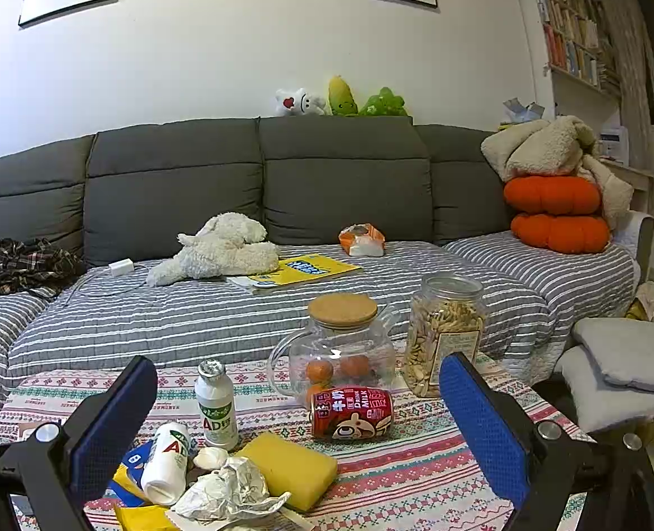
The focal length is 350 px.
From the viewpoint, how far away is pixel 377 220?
1.071 metres

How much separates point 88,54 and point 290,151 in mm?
919

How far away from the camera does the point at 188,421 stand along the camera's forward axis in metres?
0.370

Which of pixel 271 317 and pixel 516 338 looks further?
pixel 516 338

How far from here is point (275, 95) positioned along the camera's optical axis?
1.156 metres

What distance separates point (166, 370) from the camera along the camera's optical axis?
1.481 feet

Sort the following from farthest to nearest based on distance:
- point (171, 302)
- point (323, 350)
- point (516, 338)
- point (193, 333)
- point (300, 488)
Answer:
1. point (516, 338)
2. point (171, 302)
3. point (193, 333)
4. point (323, 350)
5. point (300, 488)

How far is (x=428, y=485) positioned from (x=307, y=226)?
2.715 ft

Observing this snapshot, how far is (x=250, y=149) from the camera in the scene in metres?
1.035

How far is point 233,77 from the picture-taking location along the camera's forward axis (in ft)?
3.612

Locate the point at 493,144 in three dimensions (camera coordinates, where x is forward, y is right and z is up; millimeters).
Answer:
(1167, 646, 456)

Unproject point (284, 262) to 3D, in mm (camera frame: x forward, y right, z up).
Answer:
(812, -99, 8)

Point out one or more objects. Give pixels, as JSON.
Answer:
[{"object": "blue wrapper", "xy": [130, 466]}]

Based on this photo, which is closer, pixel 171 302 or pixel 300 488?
pixel 300 488

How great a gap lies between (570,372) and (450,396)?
0.760 m

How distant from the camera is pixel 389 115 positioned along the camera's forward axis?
1.225 metres

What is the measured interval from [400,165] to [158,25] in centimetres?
105.9

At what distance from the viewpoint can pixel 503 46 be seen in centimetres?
136.4
